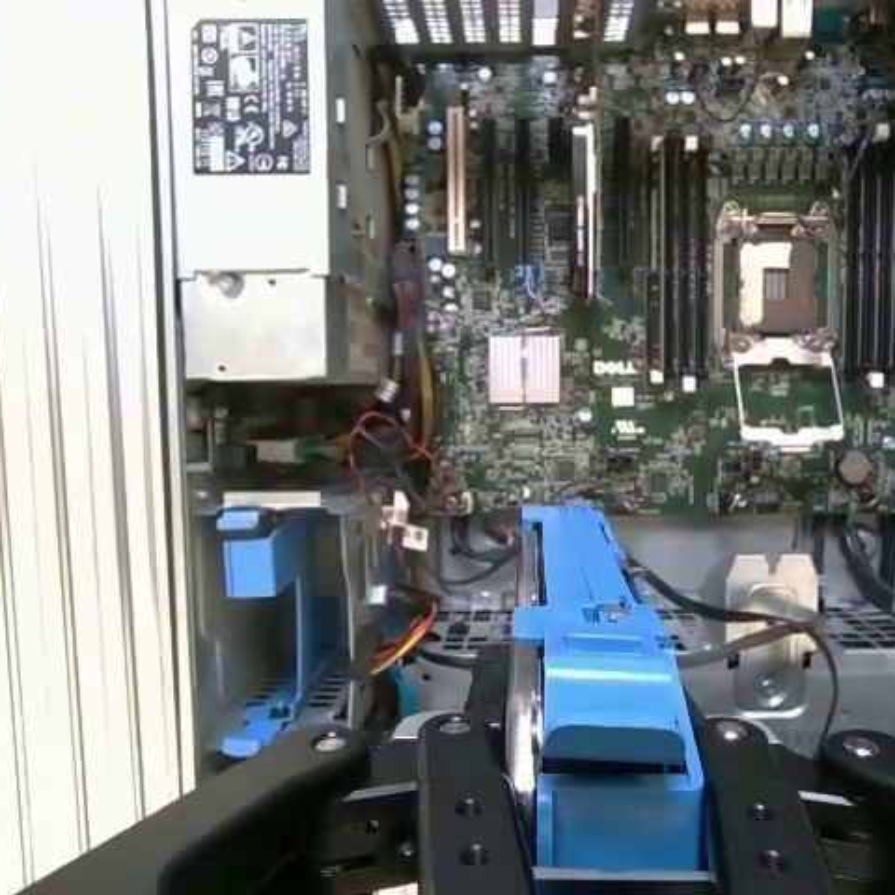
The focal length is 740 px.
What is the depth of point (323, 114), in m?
0.312
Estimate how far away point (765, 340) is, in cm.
45.7
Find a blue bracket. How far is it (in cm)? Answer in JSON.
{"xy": [619, 791], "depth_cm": 10.1}
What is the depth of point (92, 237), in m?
0.484
